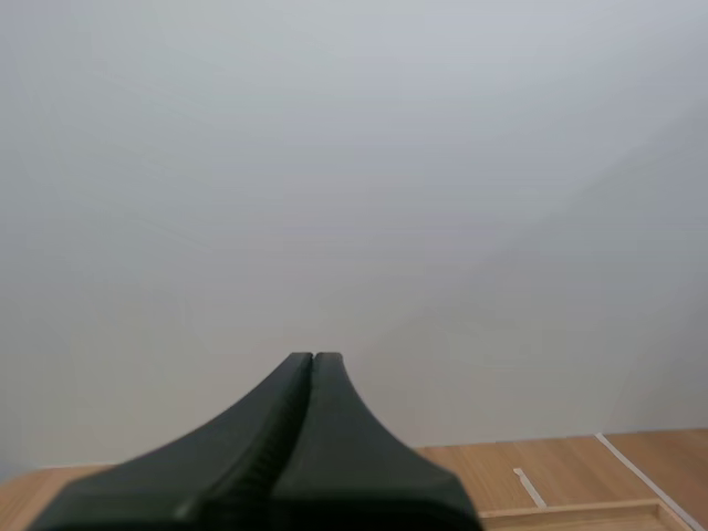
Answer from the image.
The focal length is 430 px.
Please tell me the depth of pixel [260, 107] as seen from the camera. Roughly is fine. 47 cm
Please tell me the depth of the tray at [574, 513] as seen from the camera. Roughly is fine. 48 cm
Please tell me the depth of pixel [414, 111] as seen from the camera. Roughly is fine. 50 cm
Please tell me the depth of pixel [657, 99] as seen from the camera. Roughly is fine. 53 cm
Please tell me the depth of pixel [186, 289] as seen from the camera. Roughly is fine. 52 cm
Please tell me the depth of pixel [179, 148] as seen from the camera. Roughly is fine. 47 cm
